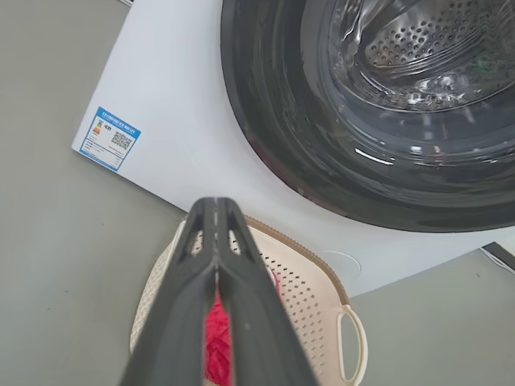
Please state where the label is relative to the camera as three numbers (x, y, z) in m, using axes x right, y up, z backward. -0.168, 0.073, -0.563
